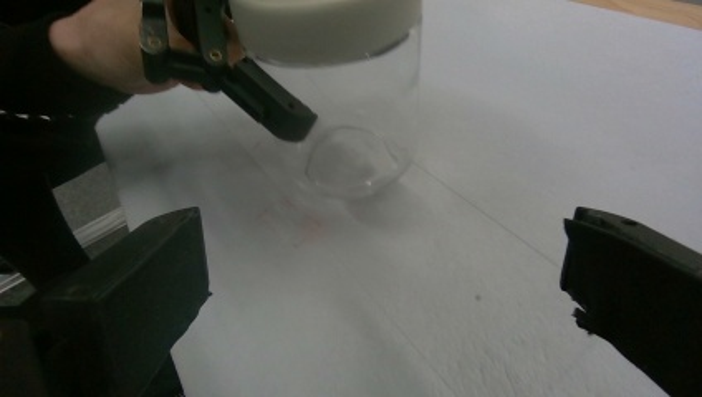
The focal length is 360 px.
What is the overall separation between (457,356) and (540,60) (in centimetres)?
29.4

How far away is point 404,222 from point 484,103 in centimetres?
14.5

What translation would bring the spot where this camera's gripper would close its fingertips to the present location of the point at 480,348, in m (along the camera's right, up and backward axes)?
(0.058, -0.070, -0.071)

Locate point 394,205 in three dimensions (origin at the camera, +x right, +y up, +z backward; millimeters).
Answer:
(31, -6, -252)

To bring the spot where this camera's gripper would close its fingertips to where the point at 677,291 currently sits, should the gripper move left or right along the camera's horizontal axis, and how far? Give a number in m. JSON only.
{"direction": "right", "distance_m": 0.049}

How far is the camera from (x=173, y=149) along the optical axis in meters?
0.33

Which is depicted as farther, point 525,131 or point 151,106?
point 151,106

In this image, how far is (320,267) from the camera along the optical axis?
228mm

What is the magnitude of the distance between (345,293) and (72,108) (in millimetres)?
230

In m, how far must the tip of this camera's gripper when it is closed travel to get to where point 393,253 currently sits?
0.12

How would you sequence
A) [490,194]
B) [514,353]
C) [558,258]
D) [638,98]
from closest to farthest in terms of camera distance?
[514,353] < [558,258] < [490,194] < [638,98]

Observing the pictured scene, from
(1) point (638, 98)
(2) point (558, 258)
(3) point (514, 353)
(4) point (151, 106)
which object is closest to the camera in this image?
(3) point (514, 353)

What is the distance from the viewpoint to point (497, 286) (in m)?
0.20

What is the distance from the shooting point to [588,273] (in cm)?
8.1

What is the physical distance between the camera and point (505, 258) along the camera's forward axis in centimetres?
21.3

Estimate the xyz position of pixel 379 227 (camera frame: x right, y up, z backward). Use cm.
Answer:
(2.0, -2.0, -24.2)

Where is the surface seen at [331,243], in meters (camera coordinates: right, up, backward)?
(-0.012, -0.030, -0.238)

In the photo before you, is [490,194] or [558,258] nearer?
[558,258]

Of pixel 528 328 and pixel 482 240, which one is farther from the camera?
pixel 482 240

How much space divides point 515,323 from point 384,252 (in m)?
0.08

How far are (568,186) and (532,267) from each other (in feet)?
0.24

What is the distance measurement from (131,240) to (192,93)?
1.215 feet

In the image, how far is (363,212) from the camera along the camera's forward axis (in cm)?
25.2

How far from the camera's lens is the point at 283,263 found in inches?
9.20

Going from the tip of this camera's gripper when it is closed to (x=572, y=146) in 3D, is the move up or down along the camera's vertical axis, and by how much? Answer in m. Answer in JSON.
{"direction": "up", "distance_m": 0.045}

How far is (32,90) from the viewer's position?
237mm

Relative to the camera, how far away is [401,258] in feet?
0.73
